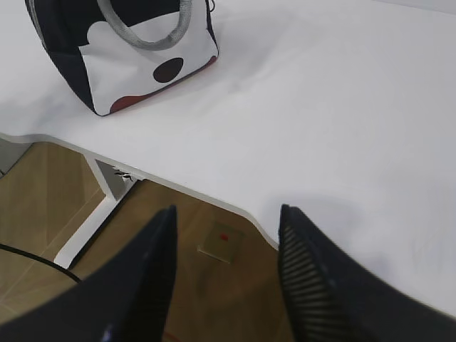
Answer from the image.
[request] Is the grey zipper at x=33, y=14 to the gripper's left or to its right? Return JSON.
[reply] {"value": "left"}
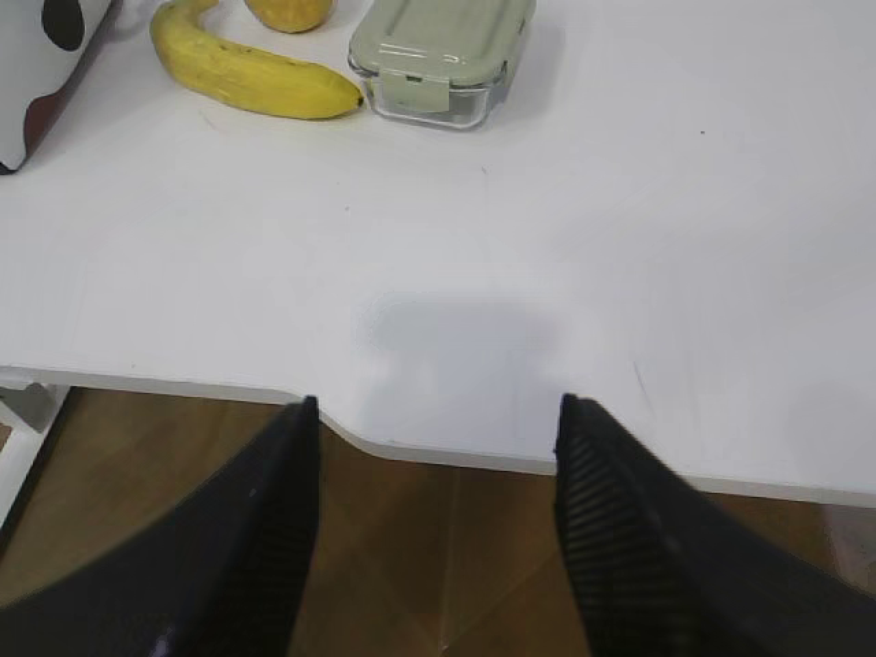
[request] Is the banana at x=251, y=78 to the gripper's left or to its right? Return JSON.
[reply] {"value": "left"}
